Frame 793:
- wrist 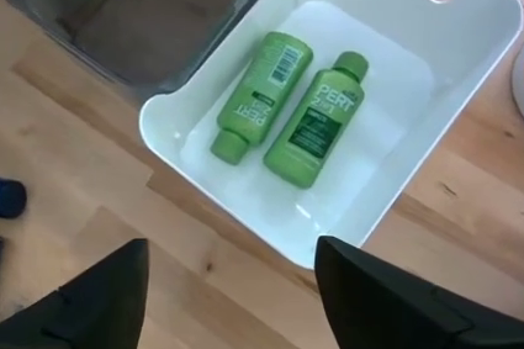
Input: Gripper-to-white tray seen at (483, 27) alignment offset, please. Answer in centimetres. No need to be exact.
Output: 16 centimetres right, 6 centimetres up
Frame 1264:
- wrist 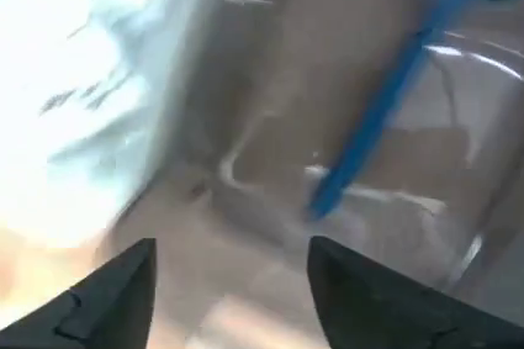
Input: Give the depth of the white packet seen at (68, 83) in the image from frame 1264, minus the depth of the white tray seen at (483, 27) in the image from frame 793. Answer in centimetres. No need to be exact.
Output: -7 centimetres
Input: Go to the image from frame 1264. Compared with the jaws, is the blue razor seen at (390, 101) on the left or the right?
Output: right
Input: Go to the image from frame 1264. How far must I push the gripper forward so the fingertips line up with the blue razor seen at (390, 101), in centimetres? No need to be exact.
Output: 8 centimetres
